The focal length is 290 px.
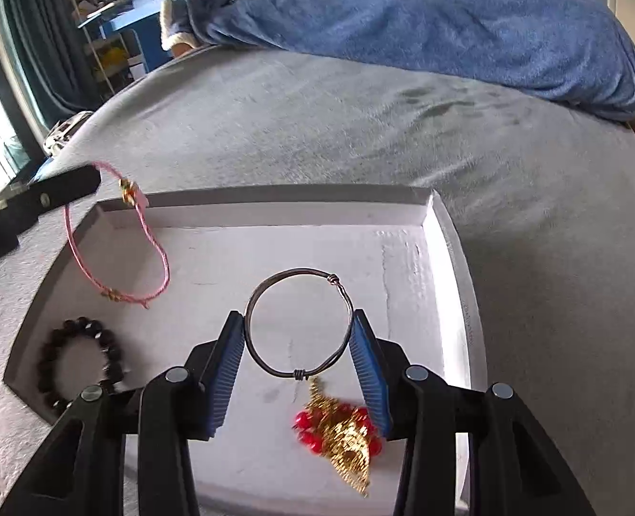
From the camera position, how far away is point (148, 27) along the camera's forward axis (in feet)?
3.540

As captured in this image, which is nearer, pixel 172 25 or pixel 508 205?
pixel 508 205

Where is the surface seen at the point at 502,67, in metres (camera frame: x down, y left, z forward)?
(-0.410, -0.422, 0.449)

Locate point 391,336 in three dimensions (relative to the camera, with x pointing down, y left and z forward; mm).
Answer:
(45, -43, 161)

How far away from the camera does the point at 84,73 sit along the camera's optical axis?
1.120 metres

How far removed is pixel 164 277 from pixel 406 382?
0.613 feet

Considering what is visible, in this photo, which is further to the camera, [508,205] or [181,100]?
[181,100]

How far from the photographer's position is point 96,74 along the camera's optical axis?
1.208m

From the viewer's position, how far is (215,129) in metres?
0.342

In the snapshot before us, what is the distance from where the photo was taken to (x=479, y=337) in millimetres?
122

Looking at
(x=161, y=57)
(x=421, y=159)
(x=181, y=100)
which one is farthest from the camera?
(x=161, y=57)

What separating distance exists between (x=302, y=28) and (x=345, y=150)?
53.7cm

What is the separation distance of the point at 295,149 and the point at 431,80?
365 millimetres

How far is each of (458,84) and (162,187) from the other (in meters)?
0.537

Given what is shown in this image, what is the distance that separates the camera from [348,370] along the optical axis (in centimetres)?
15.0

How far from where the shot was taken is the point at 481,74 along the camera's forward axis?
18.84 inches

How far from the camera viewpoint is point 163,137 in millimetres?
346

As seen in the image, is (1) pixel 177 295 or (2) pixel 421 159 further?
(2) pixel 421 159

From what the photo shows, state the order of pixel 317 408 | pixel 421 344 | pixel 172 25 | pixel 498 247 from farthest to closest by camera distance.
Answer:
pixel 172 25 > pixel 498 247 > pixel 421 344 > pixel 317 408

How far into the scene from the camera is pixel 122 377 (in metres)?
0.144

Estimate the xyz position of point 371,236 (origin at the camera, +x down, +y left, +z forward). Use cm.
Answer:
(-1.5, -3.9, 20.5)

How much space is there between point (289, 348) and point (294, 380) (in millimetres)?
19

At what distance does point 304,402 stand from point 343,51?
0.702 meters
